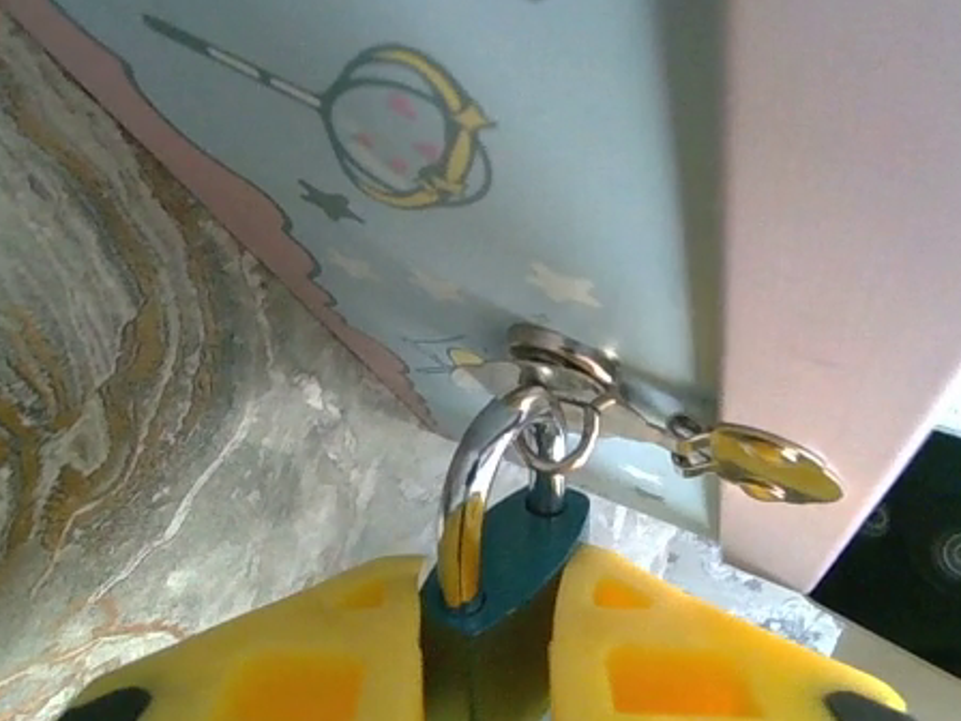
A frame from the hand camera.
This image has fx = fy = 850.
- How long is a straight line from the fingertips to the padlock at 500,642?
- 0.009 meters
